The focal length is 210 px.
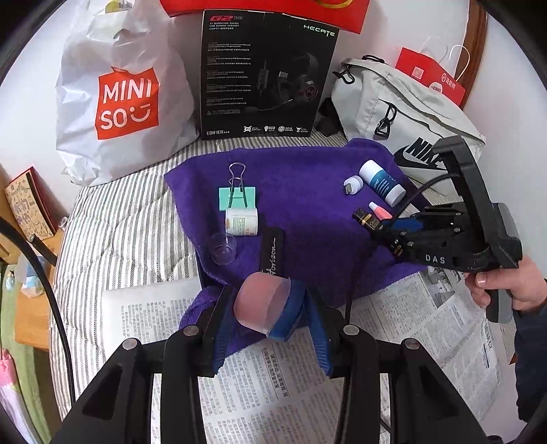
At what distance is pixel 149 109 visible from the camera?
0.605ft

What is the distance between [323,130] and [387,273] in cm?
32.9

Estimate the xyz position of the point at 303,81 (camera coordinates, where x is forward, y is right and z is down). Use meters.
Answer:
(0.274, 0.054, -0.258)

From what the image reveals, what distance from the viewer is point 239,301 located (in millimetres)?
109

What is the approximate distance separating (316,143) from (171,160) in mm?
262

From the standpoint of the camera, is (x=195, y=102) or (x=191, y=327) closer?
(x=191, y=327)

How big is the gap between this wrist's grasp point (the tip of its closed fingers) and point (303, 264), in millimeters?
85

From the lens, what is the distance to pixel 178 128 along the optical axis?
26.4cm

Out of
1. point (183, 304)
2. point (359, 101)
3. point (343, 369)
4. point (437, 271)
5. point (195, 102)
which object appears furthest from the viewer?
point (359, 101)

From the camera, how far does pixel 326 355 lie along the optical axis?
6.9 centimetres

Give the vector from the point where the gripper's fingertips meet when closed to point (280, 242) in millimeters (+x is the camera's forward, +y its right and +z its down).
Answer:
(78, 11, -30)

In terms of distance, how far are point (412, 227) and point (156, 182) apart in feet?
1.121

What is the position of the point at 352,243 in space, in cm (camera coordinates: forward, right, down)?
(23.1, 9.5, 0.7)

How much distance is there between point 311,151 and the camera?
0.930 ft

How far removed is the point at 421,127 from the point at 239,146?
33.9 centimetres

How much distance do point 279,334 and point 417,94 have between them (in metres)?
0.450

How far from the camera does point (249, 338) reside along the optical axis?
16.0cm

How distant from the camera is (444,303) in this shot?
200 mm

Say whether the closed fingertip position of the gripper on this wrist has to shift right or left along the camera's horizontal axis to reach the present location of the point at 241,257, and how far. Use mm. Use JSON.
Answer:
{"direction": "left", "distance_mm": 28}

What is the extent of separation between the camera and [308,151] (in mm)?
282

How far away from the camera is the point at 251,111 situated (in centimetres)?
30.4

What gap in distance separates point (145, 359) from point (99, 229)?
0.746 ft

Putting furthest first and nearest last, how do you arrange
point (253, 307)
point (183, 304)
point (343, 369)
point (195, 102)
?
1. point (195, 102)
2. point (183, 304)
3. point (253, 307)
4. point (343, 369)

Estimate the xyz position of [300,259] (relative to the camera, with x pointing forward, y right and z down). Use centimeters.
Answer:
(21.2, 3.1, 2.2)

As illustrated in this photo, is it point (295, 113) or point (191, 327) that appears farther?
point (295, 113)

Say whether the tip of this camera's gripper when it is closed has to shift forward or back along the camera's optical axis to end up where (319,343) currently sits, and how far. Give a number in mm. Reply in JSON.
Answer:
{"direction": "back", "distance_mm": 50}
